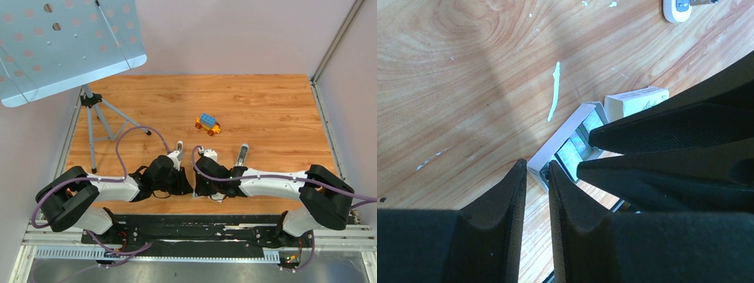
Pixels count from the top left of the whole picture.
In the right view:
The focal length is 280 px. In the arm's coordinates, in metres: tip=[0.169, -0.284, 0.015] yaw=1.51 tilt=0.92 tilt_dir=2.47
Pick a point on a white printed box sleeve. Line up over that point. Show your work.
White printed box sleeve: at (636, 97)
Going straight down, the gripper lands at: (533, 164)
Offset right in the picture: about 0.076 m
Offset up in the picture: about 0.035 m
Picture right, in the arm's axes = (cos(yaw), sin(yaw)) = (cos(1.51), sin(1.51)) = (0.061, 0.998)
Picture up, in the arm's axes = (-sin(yaw), cos(yaw)) = (-0.998, 0.061)
Move = offset right * picture right + offset up * picture up = 0.076 * (0.061, 0.998) + 0.035 * (-0.998, 0.061) = (-0.030, 0.078) m
Target = tip + move = (0.169, -0.284) + (-0.030, 0.078) = (0.139, -0.206) m
Length of the move = sqrt((-0.030)^2 + 0.078^2) = 0.084 m
Lined up before moving (within 0.02 m)? 0.084 >= 0.02, so no
